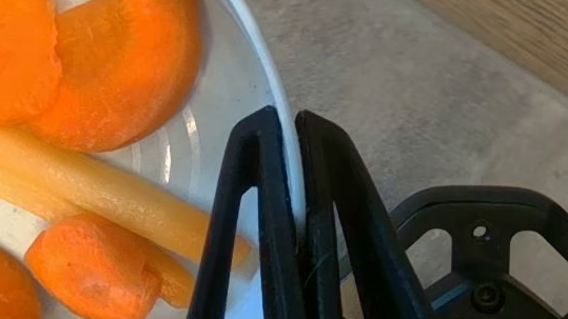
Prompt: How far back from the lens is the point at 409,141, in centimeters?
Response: 77.6

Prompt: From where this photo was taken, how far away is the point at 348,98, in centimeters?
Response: 76.7

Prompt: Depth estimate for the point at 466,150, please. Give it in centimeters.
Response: 77.7

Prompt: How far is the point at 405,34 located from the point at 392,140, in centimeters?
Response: 11.9

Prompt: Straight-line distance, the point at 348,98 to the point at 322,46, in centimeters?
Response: 6.4

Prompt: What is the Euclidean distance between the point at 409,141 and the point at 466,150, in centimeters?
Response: 6.4

